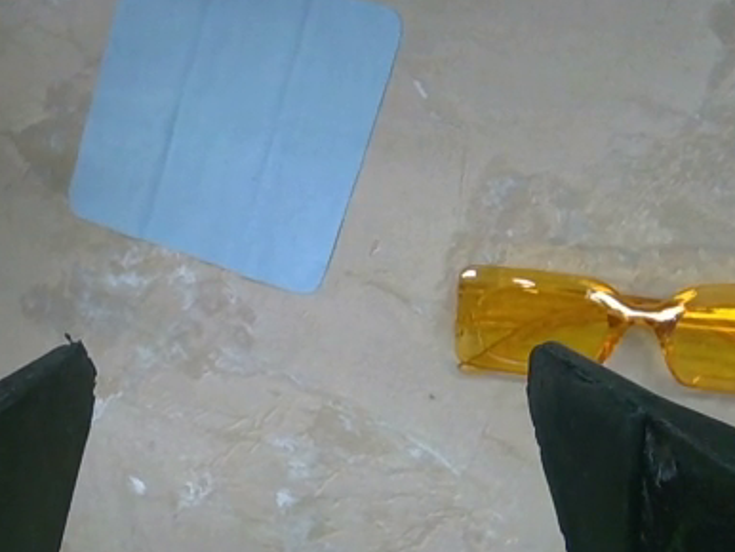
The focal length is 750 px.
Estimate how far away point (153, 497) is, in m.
0.38
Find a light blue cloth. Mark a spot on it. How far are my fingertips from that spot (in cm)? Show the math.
Where the fingertips would meet: pixel (297, 358), depth ≈ 15.0 cm
Light blue cloth: pixel (242, 78), depth ≈ 35.3 cm
Forward = object depth - fingertip depth = 35.3 - 15.0 = 20.3 cm
Right of the fingertips ≈ -2.8 cm
Down from the fingertips ≈ -11.0 cm
Distance = √(forward² + right² + down²) = √(20.3² + (-2.8)² + (-11.0)²) = 23.3 cm
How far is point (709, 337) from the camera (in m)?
0.29
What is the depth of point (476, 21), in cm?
32.7
